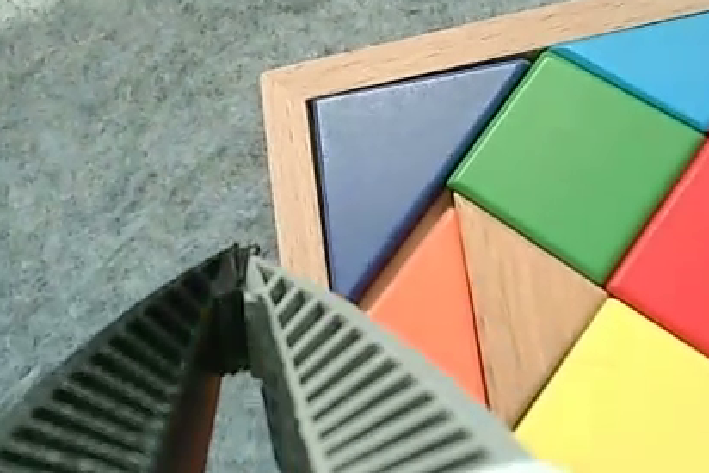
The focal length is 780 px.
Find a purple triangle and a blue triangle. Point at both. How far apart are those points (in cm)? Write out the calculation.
Purple triangle: at (389, 147), depth ≈ 16.6 cm
Blue triangle: at (685, 55), depth ≈ 15.4 cm
Gap across the image ≈ 5.9 cm
Depth gap = 16.6 - 15.4 = 1.2 cm
Distance = √(gap across the image² + depth gap²) = √(5.9² + 1.2²) = 6.0 cm
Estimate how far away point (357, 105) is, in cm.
17.2
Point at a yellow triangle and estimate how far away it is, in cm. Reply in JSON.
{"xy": [701, 449], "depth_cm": 13.3}
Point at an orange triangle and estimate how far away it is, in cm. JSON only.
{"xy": [429, 312], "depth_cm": 15.3}
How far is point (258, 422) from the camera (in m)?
0.17
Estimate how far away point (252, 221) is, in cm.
18.0
